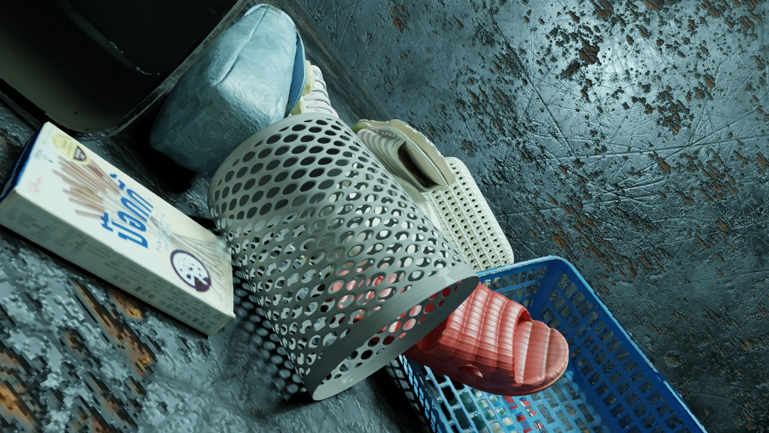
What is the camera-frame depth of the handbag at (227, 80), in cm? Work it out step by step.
Edge pixels: (291, 18), (164, 154)
True span parallel to the image plane: about 17.4 cm
Span in pixels = sqrt((291 - 164)^2 + (154 - 18)^2) = 186 px
Focal length: about 550 px
Depth = focal length * true span / span in pixels = 550 * 17.4 / 186 = 51.5 cm
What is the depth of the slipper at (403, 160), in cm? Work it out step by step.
Edge pixels: (365, 119), (436, 190)
True span parallel to the image plane: about 13.7 cm
Span in pixels = sqrt((436 - 365)^2 + (190 - 119)^2) = 100 px
Depth = focal length * true span / span in pixels = 550 * 13.7 / 100 = 75.3 cm
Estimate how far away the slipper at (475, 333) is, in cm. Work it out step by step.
Edge pixels: (404, 353), (568, 348)
True span parallel to the image plane: about 16.1 cm
Span in pixels = sqrt((568 - 404)^2 + (353 - 348)^2) = 164 px
Depth = focal length * true span / span in pixels = 550 * 16.1 / 164 = 54.0 cm
